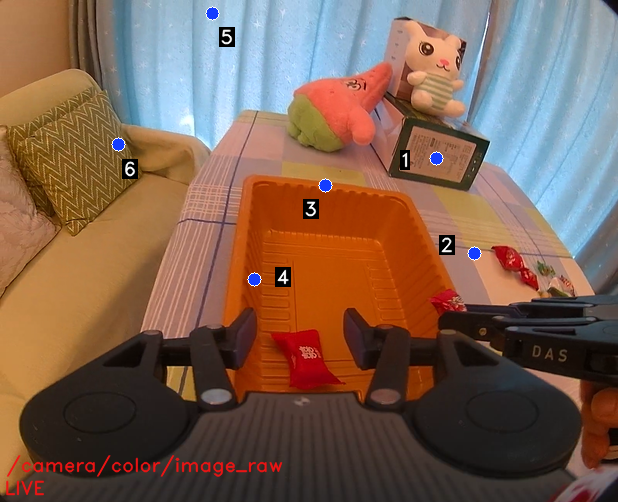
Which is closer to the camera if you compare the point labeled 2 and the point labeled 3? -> the point labeled 3
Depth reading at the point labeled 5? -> around 686 mm
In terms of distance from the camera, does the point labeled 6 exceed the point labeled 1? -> yep
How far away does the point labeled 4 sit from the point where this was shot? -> around 269 mm
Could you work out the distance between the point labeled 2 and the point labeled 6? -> around 1082 mm
